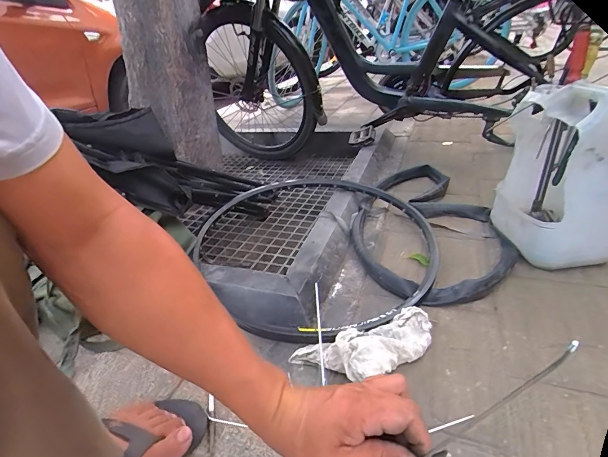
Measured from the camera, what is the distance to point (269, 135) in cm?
161.8

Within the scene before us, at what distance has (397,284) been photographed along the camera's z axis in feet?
2.28

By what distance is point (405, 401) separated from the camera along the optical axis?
0.982ft

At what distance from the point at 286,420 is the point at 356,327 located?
1.013 feet

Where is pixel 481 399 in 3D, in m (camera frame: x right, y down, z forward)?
(0.254, 0.243, 0.496)

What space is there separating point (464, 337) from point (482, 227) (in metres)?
0.37

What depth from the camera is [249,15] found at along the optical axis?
1.18 metres

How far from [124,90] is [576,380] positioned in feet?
8.32

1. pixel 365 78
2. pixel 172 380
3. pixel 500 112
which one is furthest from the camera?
pixel 365 78

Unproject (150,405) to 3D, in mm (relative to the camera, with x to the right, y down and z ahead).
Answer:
(-231, 265, 534)

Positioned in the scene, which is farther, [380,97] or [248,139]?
[248,139]

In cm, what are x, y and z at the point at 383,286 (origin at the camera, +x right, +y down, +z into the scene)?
(16.3, 11.8, 71.2)

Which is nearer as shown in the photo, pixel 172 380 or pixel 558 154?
pixel 172 380

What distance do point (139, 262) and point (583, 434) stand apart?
0.57 meters

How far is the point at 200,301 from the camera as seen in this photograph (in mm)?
312

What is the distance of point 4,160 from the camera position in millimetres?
210

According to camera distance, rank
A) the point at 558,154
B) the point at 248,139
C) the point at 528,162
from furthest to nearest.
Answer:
the point at 248,139 > the point at 528,162 > the point at 558,154

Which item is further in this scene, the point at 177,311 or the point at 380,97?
the point at 380,97

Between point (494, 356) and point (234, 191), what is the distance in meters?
0.73

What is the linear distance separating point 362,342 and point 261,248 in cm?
52.4

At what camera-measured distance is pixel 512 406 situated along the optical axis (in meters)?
0.48

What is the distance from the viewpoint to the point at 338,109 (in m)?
2.15

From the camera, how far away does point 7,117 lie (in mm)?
212
